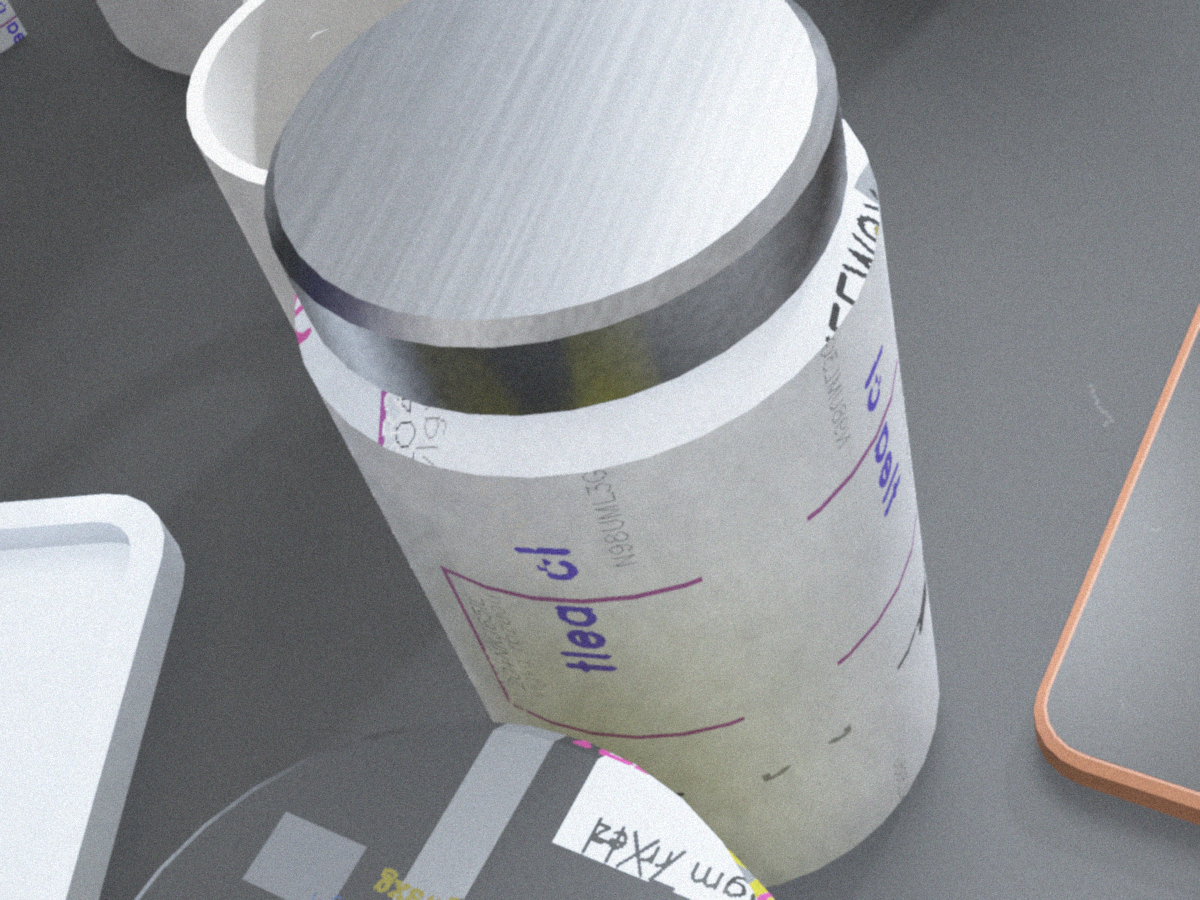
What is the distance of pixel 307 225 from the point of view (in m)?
0.188

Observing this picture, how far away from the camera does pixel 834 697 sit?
0.765 feet

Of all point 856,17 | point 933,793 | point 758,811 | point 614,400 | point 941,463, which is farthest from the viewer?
point 856,17

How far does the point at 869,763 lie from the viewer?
25.2 centimetres

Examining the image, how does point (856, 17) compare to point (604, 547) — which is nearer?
point (604, 547)

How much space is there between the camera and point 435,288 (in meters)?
0.177

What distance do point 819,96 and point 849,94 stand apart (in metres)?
0.209

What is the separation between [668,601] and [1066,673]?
0.099m

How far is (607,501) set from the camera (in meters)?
0.188

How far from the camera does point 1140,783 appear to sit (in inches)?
10.25

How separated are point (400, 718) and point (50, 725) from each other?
0.068 m

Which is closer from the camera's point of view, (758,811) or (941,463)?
(758,811)

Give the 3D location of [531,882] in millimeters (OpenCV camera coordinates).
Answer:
(-7, 45, 175)

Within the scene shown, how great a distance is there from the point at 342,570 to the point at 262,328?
75mm

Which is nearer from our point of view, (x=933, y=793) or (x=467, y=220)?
(x=467, y=220)

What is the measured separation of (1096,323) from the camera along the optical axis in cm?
32.8

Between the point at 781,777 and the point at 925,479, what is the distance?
9.1cm

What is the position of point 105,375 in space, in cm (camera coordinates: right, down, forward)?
(-11.1, -1.7, 38.1)

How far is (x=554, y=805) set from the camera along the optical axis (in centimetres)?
18.0

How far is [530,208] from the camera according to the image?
0.182 meters

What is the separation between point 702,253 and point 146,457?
8.62 inches

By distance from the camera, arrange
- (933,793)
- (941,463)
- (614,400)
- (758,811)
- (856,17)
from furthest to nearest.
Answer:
(856,17)
(941,463)
(933,793)
(758,811)
(614,400)

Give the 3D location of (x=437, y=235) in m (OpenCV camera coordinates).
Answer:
(-0.017, -0.023, 0.182)
